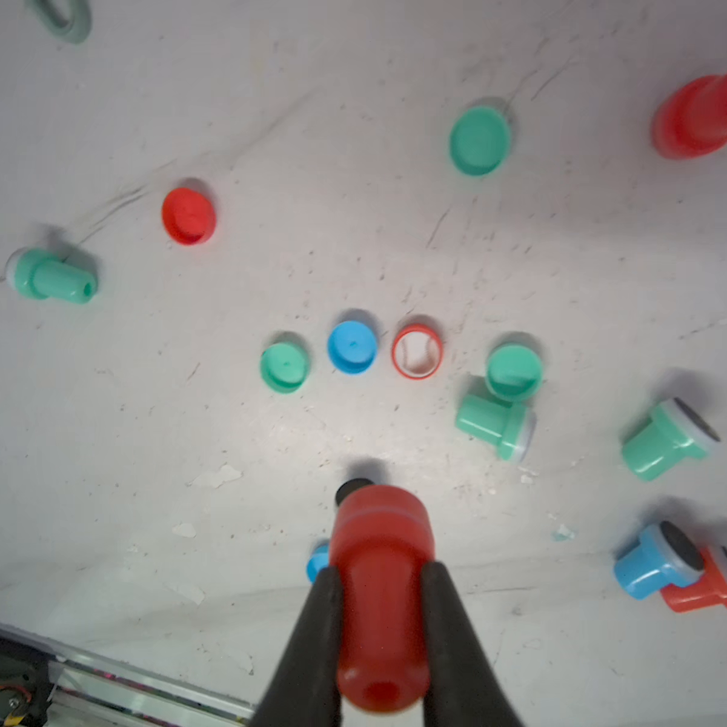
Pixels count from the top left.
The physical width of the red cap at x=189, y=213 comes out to 3 cm.
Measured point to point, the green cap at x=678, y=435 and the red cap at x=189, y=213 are 26 cm apart.
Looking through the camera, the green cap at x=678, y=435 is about 18 cm away.
